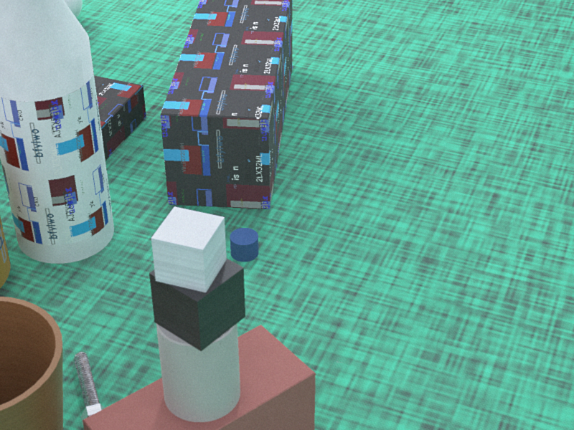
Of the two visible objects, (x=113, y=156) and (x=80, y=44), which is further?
(x=113, y=156)

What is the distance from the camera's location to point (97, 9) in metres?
0.945

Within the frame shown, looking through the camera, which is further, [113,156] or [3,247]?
[113,156]

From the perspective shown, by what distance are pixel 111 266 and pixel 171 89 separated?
0.126 metres

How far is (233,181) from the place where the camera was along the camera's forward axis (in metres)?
0.685

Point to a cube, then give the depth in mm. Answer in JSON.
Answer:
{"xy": [200, 307], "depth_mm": 440}

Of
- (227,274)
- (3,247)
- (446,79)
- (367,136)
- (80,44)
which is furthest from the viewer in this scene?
(446,79)

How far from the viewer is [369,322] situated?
23.91 inches

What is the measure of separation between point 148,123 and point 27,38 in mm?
226

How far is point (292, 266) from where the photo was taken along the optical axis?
0.649m

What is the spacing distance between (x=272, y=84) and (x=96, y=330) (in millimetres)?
205

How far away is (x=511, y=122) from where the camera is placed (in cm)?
78.6

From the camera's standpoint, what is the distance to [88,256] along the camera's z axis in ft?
2.154

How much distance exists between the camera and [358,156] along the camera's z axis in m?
0.749

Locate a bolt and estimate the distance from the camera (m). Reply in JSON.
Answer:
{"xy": [87, 385], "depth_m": 0.554}

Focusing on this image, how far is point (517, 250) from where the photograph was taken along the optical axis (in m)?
0.661

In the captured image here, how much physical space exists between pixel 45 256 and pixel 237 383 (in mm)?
212

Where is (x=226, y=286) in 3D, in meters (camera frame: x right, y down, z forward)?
(-0.027, 0.031, 0.449)

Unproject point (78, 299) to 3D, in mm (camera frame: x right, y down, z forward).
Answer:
(-127, 52, 624)
